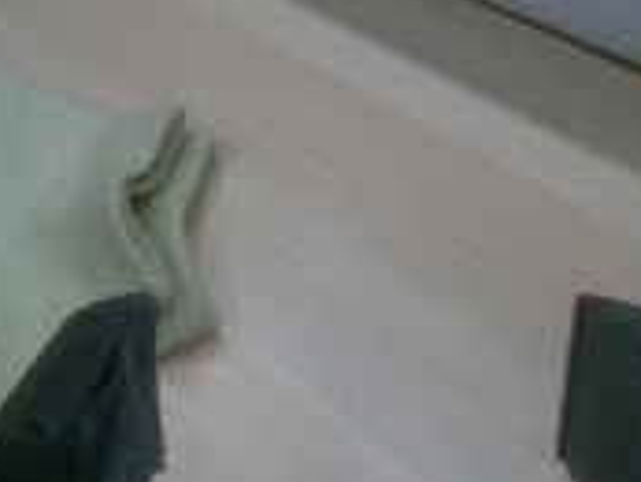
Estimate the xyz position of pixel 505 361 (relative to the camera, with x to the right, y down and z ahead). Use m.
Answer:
(0.038, 0.025, 0.166)

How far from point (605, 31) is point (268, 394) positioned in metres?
0.13

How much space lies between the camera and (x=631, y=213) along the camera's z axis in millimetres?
187

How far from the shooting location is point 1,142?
0.760ft

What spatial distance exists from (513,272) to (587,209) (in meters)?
0.03

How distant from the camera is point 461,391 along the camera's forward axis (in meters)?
0.16

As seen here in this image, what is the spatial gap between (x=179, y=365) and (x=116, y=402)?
0.10 metres

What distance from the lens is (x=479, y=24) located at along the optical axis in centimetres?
23.6

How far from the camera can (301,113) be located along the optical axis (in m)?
0.22

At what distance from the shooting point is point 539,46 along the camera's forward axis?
22.7 cm

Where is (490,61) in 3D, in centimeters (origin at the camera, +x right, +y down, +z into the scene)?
(4.6, -4.9, 22.6)

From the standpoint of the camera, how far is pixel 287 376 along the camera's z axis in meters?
0.17

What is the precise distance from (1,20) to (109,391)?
23.0 cm

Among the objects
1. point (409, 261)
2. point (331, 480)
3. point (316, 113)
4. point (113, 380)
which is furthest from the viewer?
point (316, 113)

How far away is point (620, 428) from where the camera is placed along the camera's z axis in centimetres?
8.9

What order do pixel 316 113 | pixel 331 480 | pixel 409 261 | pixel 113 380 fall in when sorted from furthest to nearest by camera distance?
pixel 316 113
pixel 409 261
pixel 331 480
pixel 113 380

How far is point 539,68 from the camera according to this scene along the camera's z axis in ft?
0.72

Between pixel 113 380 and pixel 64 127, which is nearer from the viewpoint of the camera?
pixel 113 380

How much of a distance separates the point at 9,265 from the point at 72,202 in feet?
0.07

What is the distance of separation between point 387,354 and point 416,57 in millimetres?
97

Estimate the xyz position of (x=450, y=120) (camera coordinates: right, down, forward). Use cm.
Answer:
(3.3, -3.1, 21.3)

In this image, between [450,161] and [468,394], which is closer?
[468,394]

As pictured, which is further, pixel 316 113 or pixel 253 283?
pixel 316 113
